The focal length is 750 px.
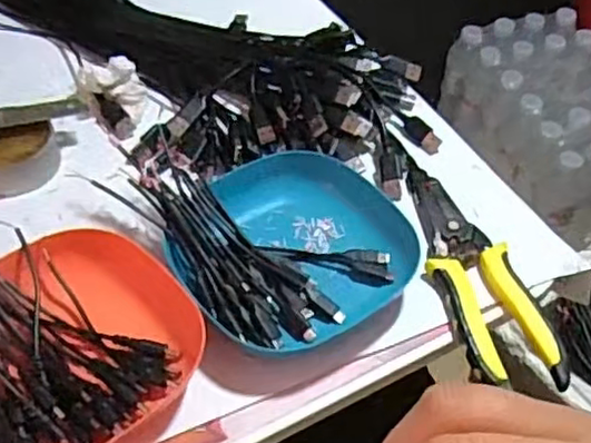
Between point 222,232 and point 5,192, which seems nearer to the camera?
point 222,232

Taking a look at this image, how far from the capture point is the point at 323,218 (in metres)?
0.494

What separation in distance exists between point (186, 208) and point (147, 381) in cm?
11.3

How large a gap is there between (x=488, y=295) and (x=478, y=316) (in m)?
0.027

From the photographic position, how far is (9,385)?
405 mm

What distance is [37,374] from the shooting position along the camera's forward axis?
0.413 meters

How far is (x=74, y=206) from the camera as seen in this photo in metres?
0.514

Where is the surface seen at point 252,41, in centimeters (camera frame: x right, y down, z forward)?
(-3.5, -14.6, 61.0)

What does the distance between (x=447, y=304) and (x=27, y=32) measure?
1.413ft

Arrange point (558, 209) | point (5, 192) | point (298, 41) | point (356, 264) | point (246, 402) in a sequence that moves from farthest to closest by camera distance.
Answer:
point (558, 209) → point (298, 41) → point (5, 192) → point (356, 264) → point (246, 402)

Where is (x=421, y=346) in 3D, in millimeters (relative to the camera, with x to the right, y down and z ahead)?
(76, 76, 448)

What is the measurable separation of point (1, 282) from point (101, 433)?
0.113m

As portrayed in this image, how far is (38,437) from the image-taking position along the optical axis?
386mm

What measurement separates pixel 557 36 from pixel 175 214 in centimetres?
84.9

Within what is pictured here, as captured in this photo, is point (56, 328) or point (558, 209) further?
point (558, 209)

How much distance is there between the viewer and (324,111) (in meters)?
0.529

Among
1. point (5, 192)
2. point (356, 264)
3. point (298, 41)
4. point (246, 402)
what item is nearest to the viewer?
point (246, 402)

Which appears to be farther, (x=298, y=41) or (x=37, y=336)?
(x=298, y=41)

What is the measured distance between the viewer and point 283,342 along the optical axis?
0.436m

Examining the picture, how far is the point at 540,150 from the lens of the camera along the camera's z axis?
99.6 cm

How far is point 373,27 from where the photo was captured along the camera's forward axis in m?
1.141

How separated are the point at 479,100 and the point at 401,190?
65.1 cm

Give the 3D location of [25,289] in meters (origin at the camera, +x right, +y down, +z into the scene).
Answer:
(-0.157, 0.040, 0.441)
